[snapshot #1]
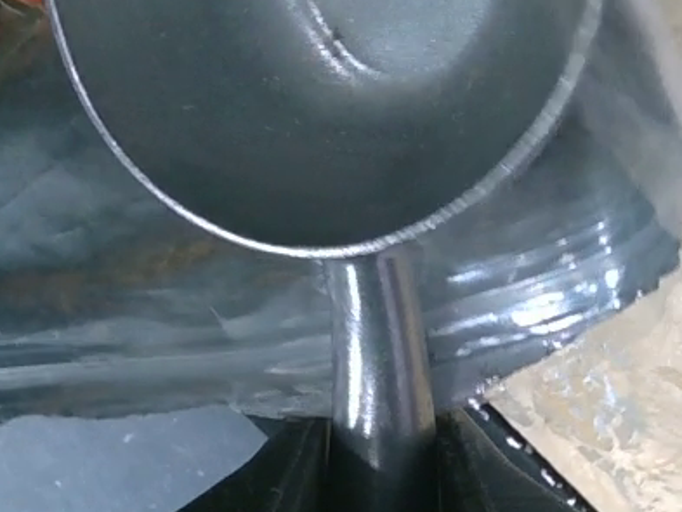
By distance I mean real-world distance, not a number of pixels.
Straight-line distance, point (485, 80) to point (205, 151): 46 mm.
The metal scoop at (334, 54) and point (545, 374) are 169 mm apart.
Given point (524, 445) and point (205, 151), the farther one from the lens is point (524, 445).
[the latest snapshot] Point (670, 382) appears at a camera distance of 237 mm.
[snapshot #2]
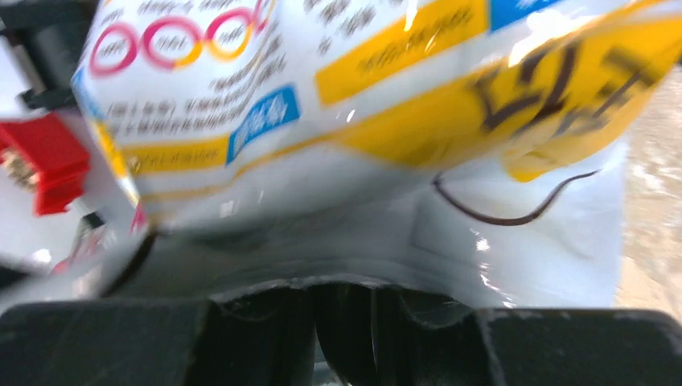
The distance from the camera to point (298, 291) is 91 mm.
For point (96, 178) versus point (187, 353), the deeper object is point (96, 178).
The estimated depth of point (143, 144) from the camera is 104 mm.
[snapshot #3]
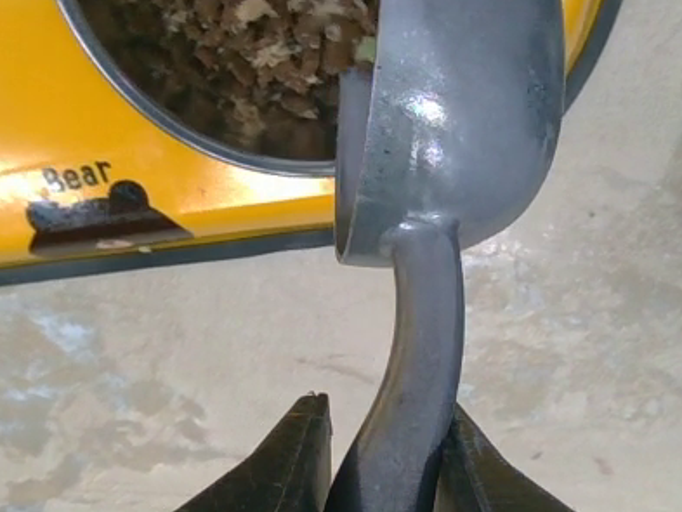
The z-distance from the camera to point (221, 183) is 235 mm.
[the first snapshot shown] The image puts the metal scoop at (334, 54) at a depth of 132 mm.
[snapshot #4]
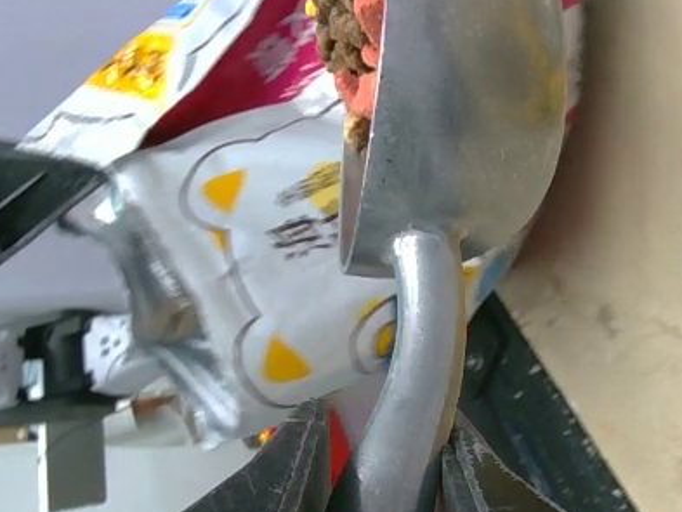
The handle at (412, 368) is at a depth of 121 mm.
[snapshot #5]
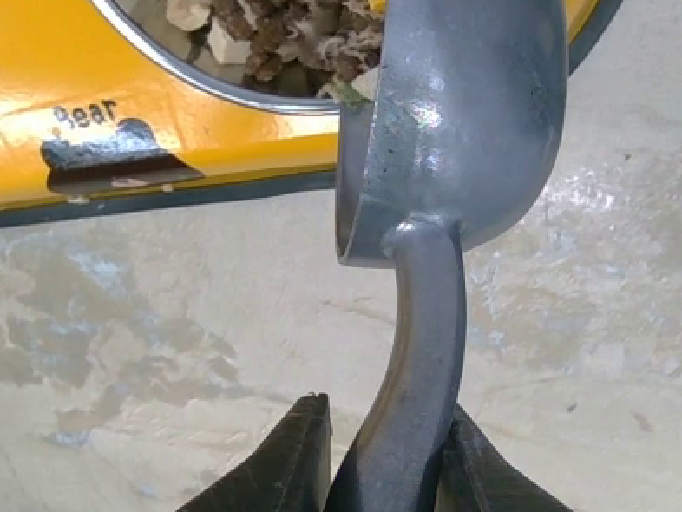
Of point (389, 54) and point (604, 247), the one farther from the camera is point (604, 247).
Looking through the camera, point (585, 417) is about 345 mm away.
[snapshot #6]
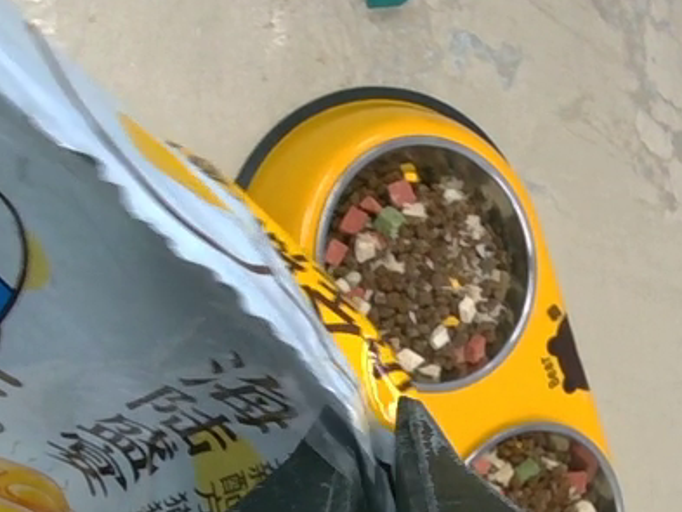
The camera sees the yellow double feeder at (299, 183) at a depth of 396 mm.
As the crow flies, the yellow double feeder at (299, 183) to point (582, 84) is 244 mm.
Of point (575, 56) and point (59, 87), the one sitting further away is point (575, 56).
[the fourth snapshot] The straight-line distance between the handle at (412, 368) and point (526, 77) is 57 mm.
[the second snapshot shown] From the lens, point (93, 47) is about 108 mm away.
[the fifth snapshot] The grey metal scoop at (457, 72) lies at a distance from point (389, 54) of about 12 mm.
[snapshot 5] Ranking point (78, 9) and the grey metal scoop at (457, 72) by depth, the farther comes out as point (78, 9).
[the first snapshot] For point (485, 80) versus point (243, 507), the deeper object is point (485, 80).
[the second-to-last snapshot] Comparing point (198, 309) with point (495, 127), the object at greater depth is point (198, 309).
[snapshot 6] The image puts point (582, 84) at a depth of 526 mm.
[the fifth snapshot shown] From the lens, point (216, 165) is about 249 mm away.
